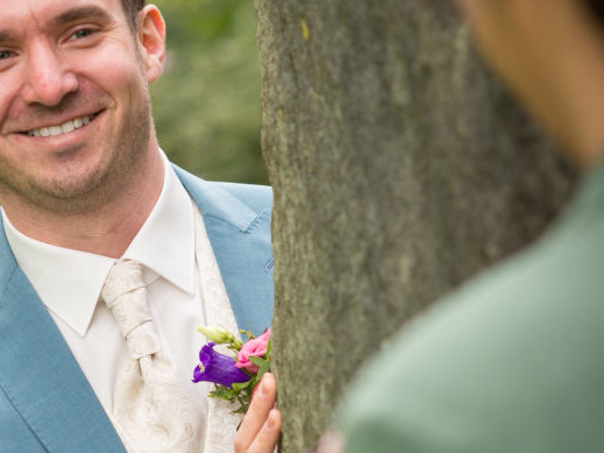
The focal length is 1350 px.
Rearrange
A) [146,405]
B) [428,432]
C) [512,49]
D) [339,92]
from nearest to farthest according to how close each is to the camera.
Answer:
[428,432] → [512,49] → [339,92] → [146,405]

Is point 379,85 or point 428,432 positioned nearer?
point 428,432

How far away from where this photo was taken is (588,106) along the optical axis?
1.28 meters

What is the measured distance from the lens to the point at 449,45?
2045 mm

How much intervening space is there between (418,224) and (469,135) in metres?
0.18

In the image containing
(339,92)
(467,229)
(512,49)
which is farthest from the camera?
(339,92)

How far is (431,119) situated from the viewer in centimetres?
208

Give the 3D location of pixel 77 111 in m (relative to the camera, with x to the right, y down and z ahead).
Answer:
(-0.55, -0.28, 3.32)

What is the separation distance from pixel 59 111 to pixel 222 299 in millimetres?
614

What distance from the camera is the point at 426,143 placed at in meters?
2.09

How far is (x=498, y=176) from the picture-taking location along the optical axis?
195cm

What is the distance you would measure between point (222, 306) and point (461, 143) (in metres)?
1.49

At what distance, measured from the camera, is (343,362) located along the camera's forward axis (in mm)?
2350

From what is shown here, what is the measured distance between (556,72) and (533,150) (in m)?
0.64

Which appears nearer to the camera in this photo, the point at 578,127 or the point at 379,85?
the point at 578,127

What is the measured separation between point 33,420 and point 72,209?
1.84ft

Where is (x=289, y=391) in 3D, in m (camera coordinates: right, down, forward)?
(-0.03, 0.33, 2.68)

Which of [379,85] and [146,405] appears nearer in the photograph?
[379,85]

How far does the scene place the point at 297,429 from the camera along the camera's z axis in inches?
103

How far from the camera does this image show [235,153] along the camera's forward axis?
12.3 m

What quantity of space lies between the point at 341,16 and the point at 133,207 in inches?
49.0

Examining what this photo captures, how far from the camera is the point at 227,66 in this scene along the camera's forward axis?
1283 centimetres

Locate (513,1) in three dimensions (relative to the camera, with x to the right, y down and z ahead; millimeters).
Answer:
(203, -214, 1292)
